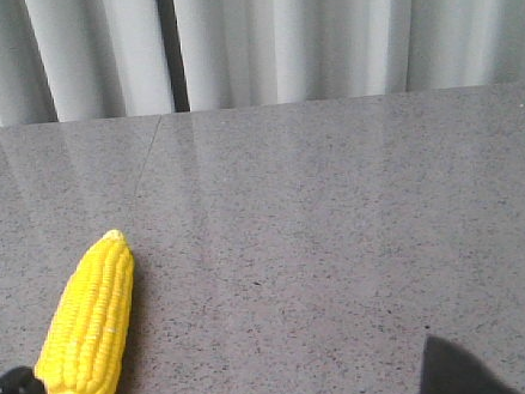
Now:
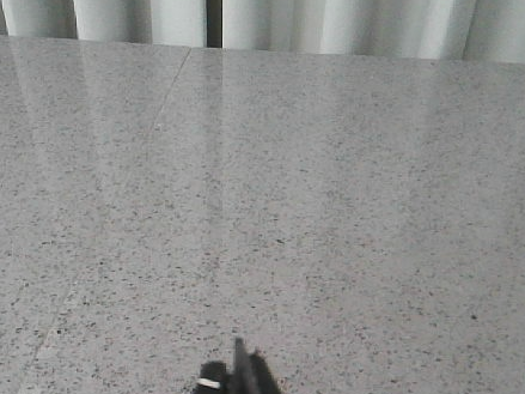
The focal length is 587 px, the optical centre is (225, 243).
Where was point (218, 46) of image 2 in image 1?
[185, 110]
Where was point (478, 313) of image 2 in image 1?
[431, 322]
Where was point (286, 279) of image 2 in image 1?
[265, 316]
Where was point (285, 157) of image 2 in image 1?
[254, 206]
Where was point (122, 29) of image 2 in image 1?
[98, 107]
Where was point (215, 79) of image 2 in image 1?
[186, 142]
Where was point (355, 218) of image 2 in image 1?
[320, 253]
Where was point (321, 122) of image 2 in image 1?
[283, 169]
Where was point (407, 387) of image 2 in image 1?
out of view
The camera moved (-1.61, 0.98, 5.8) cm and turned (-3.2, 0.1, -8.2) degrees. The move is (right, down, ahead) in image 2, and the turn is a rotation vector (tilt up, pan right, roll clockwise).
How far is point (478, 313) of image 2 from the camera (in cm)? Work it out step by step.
Same point in image 1: (431, 322)
Lens distortion: small
With the camera's turn undone = (431, 322) rotated by (3.2, -0.1, 8.2) degrees = (417, 317)
Shift in x = 417 - 478 = -61 px
Pixels from centre = 417 - 225 = 192 px
Depth = (focal length * move right - pixels from centre * move ahead) / shift = (587 * (-1.61) - 192 * 5.8) / (-61) = (-945.07 - 1113.6) / (-61) = -2058.67 / (-61) = 33.7 cm
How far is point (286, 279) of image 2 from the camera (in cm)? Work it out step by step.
Same point in image 1: (265, 316)
Lens distortion: small
With the camera's turn undone = (265, 316) rotated by (3.2, -0.1, 8.2) degrees = (255, 288)
Shift in x = 255 - 286 = -31 px
Pixels from centre = 255 - 225 = 30 px
Depth = (focal length * move right - pixels from centre * move ahead) / shift = (587 * (-1.61) - 30 * 5.8) / (-31) = (-945.07 - 174) / (-31) = -1119.07 / (-31) = 36.1 cm
